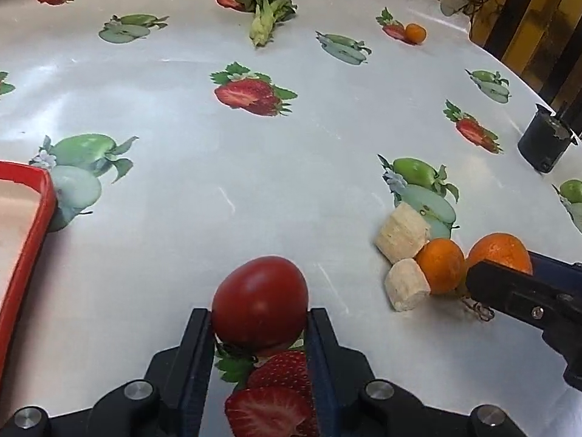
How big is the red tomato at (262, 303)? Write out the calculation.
True size ~ 2.9 cm
Edge pixels: (212, 303), (307, 303)
Size in the image = 307 - 212 = 95 px
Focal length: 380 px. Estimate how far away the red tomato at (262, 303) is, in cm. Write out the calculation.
Depth = focal length * true size / size in the image = 380 * 2.9 / 95 = 11.6 cm
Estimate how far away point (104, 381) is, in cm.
15.6
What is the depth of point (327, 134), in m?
0.305
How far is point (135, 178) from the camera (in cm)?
23.7
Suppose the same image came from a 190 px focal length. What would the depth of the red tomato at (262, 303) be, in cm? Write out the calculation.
Depth = focal length * true size / size in the image = 190 * 2.9 / 95 = 5.8 cm
